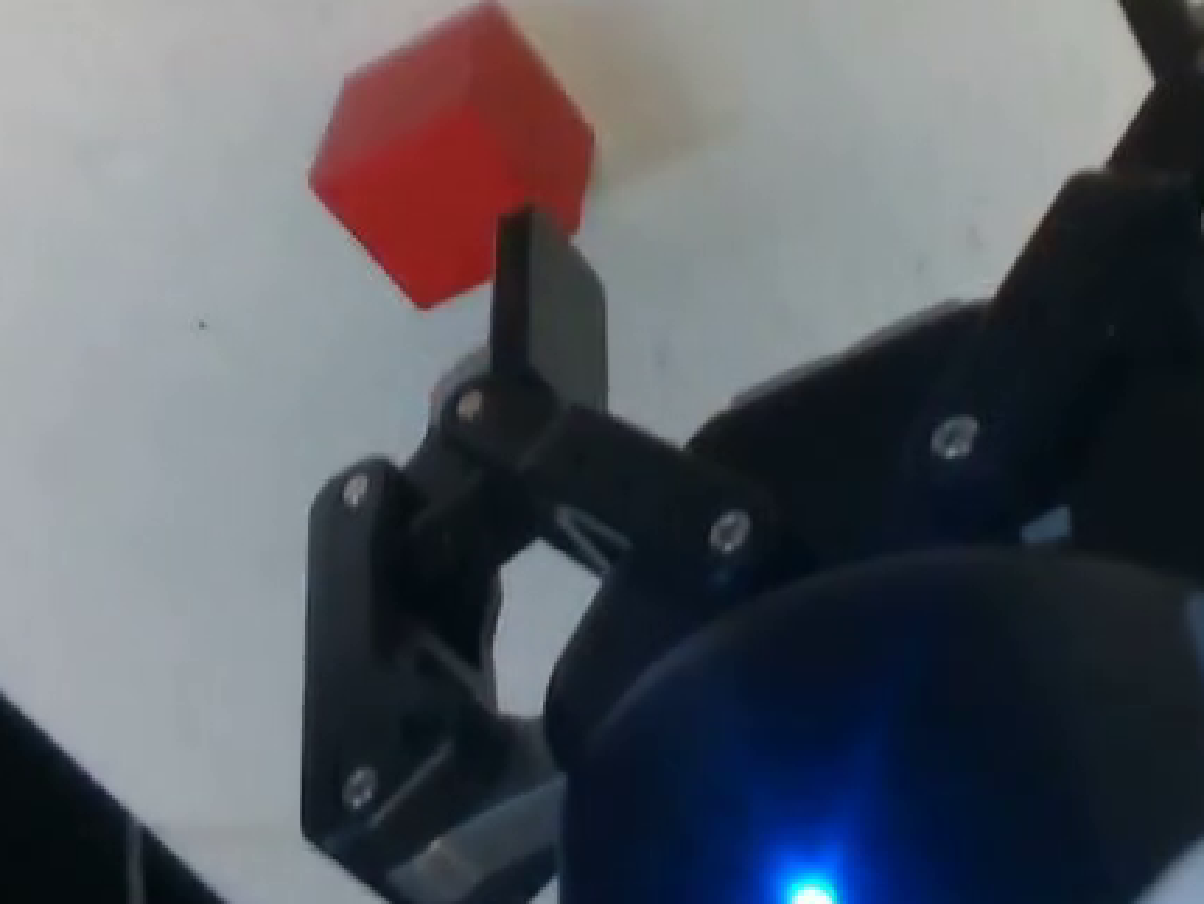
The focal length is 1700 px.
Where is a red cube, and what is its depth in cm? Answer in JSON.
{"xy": [455, 132], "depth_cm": 40.3}
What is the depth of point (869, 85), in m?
0.442
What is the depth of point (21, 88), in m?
0.465
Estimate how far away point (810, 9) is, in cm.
42.9
